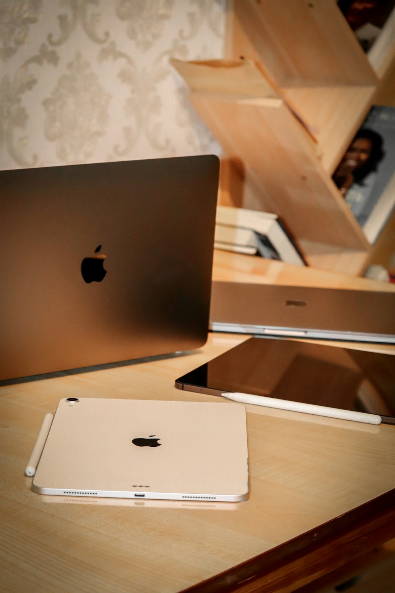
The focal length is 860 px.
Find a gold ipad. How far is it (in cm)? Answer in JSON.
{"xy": [145, 451], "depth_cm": 75.6}
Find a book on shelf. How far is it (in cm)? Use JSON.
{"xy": [254, 234], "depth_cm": 130.6}
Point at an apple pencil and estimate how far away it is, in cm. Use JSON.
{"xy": [303, 407], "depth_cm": 82.5}
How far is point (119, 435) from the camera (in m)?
0.773
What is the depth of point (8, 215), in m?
0.819
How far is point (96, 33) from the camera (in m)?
1.171
